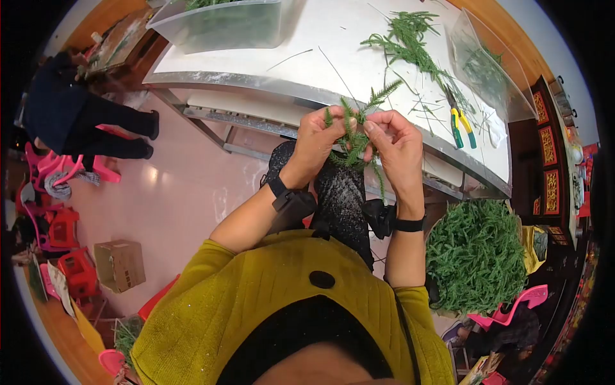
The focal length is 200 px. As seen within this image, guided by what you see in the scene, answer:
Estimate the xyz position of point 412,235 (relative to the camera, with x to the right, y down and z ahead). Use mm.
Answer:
(157, 57, 255)

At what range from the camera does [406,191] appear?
0.218 metres

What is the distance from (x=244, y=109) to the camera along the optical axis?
1.716 feet

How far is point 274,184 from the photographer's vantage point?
0.279 metres

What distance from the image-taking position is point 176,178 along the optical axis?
1.010 m

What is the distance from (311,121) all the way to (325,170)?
0.254m

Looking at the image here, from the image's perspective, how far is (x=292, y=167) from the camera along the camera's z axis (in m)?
0.263

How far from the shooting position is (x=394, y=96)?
31.8cm

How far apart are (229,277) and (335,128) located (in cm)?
23.3

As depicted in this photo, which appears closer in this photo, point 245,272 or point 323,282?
point 245,272

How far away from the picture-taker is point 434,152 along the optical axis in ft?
1.054

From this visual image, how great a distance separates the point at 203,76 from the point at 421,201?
1.482 feet

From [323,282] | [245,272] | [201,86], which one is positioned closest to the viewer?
[245,272]

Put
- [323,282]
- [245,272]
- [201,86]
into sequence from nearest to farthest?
[245,272] < [323,282] < [201,86]

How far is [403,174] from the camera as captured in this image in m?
0.213

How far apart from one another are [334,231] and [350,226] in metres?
0.040

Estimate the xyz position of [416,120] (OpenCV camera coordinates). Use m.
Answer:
(0.215, -0.148, 0.315)

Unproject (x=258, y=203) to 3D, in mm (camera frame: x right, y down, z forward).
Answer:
(-71, 10, 298)

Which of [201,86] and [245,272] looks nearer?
[245,272]

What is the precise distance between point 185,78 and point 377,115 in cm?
39.6

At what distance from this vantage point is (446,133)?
31.8 cm

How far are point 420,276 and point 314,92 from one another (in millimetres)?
379
